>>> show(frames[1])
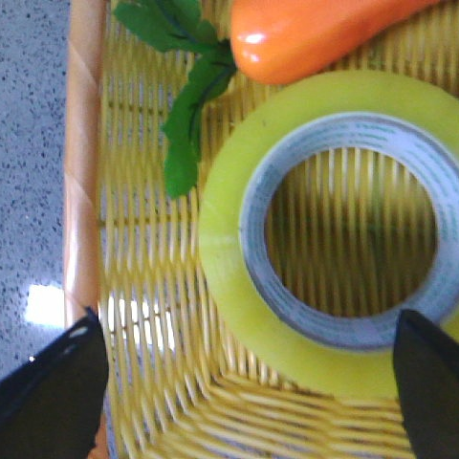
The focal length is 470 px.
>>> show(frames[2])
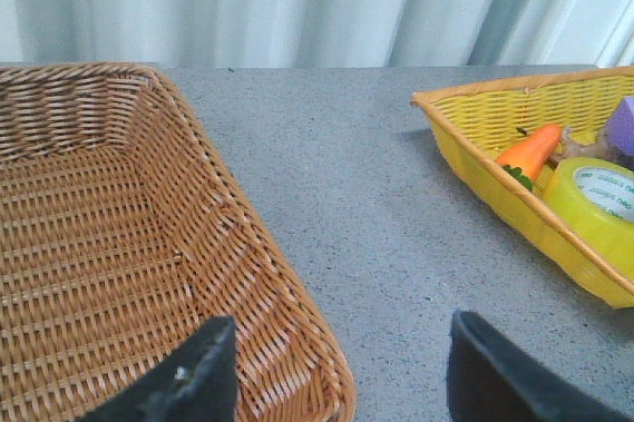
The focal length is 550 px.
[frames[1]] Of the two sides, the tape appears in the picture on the right.
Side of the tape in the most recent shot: right.
